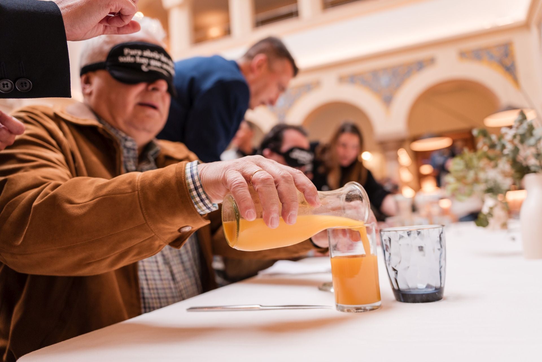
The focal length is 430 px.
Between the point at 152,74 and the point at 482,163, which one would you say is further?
the point at 482,163

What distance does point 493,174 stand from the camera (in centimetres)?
144

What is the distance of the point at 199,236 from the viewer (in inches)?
51.1

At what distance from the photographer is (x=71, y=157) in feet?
3.45

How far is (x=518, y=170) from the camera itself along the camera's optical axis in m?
1.23

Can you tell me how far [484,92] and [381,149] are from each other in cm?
233

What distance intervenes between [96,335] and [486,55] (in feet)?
22.5

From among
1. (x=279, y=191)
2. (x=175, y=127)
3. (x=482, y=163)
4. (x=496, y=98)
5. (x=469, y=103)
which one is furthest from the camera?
(x=469, y=103)

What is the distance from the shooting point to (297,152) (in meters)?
2.45

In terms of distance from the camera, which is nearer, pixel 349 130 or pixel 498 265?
pixel 498 265

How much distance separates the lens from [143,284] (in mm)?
1174

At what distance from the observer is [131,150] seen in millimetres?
1344

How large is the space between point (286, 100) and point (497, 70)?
3.28 m

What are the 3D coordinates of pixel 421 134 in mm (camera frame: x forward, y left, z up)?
(9430, -3297, 1008)

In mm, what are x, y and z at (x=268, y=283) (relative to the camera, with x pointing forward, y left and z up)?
(1138, 7, -271)

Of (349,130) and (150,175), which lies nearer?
(150,175)

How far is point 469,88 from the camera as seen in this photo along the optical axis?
877cm

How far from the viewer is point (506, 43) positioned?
20.2 ft

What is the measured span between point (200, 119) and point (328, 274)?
1.08 m

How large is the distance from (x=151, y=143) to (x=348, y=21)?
641 centimetres

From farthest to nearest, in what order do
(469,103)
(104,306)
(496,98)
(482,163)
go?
(469,103)
(496,98)
(482,163)
(104,306)

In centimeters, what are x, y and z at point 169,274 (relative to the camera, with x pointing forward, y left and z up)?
(125, 29, -27)

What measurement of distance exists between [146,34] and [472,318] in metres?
1.16
